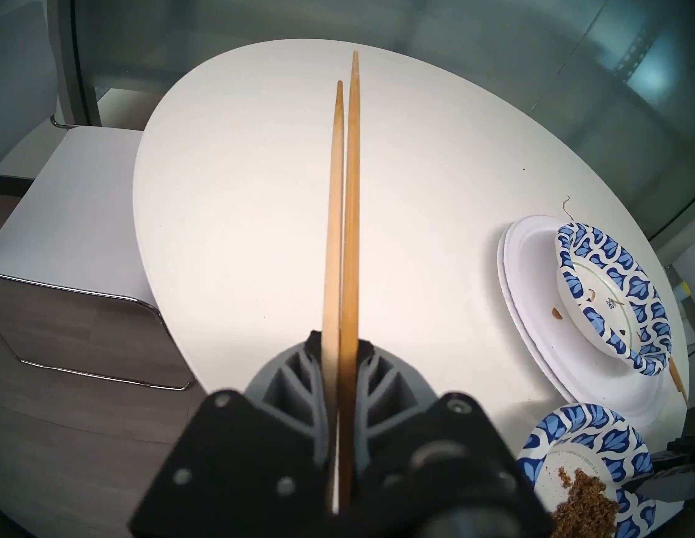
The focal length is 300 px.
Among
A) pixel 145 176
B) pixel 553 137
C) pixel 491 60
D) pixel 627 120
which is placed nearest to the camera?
pixel 145 176

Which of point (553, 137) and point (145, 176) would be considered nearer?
point (145, 176)

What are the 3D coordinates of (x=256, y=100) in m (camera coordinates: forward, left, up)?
(0.356, 0.114, 0.212)

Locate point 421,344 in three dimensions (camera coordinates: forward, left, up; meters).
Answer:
(0.233, -0.058, -0.059)

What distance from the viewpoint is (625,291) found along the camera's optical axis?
0.322 meters

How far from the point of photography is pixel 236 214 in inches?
9.77

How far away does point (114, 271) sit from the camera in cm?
46.3

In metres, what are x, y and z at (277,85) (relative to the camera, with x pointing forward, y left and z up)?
(0.394, 0.097, 0.256)

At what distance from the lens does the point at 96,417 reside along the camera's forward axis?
683mm

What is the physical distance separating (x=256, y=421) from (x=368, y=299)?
6.83 inches

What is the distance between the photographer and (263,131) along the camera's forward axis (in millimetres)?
325

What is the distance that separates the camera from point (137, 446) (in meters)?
0.688

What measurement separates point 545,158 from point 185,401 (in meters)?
1.068

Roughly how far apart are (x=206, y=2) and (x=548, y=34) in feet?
2.980

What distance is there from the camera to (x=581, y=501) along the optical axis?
0.185 metres

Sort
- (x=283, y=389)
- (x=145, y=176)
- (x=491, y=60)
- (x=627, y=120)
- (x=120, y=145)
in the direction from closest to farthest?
(x=283, y=389) < (x=145, y=176) < (x=120, y=145) < (x=491, y=60) < (x=627, y=120)

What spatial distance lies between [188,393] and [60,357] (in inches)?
15.60

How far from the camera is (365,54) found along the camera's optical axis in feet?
1.896

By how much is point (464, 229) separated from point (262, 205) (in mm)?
219

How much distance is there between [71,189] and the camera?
517 mm

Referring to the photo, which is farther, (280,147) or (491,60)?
(491,60)

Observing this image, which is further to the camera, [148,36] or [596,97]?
[596,97]

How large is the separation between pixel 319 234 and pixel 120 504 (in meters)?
0.894
